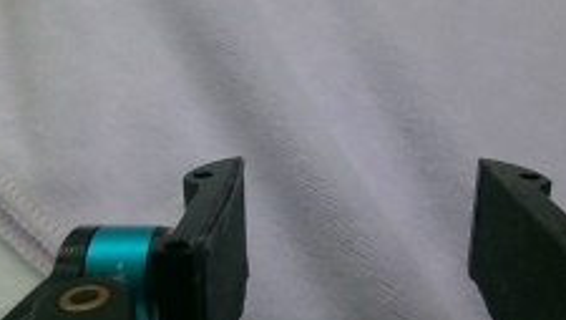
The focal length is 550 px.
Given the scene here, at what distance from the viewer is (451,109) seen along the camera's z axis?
0.173 m

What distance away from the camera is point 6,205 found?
0.482 ft

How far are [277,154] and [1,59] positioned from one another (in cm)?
9.8

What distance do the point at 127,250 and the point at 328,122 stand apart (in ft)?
0.325

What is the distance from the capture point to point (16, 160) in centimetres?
15.6

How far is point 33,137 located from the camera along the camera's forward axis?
0.530ft

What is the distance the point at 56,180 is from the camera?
15.3 cm

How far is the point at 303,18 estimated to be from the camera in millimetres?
199

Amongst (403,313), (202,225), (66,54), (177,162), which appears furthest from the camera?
(66,54)

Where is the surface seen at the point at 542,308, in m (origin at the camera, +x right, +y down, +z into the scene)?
(0.037, 0.021, 0.076)

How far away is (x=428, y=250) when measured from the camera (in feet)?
0.466

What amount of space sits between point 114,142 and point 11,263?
0.142 ft

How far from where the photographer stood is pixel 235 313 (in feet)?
0.297

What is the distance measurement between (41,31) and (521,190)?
166 millimetres

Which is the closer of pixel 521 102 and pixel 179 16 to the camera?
pixel 521 102

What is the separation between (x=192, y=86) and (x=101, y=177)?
1.66 inches

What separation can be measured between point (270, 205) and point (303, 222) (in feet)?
0.034

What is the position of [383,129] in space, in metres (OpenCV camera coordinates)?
(0.031, -0.009, 0.168)

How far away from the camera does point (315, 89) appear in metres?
0.177

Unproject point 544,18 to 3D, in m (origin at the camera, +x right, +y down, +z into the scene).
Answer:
(0.100, -0.054, 0.205)

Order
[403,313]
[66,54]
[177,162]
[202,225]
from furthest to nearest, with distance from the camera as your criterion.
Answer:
[66,54] > [177,162] > [403,313] > [202,225]

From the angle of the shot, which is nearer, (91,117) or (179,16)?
(91,117)

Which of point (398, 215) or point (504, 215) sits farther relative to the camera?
point (398, 215)
